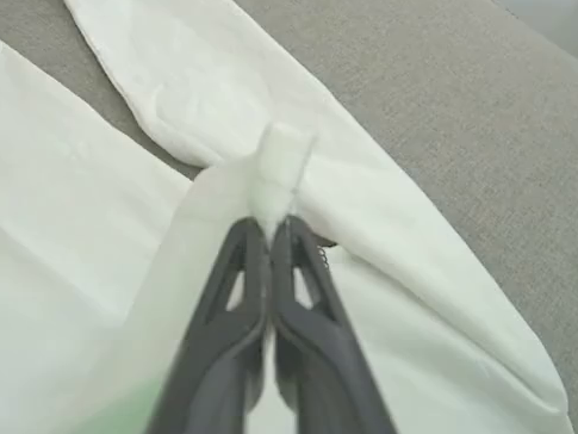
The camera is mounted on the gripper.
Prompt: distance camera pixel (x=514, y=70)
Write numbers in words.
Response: four hundred forty-nine millimetres

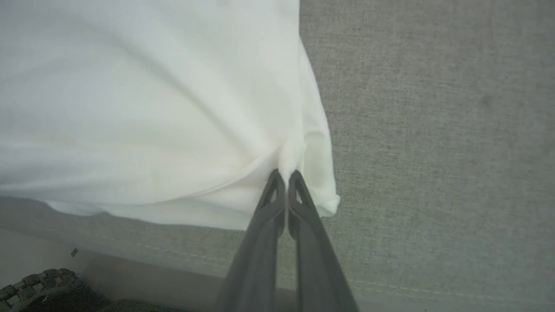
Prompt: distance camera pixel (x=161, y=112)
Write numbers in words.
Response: one hundred twenty millimetres

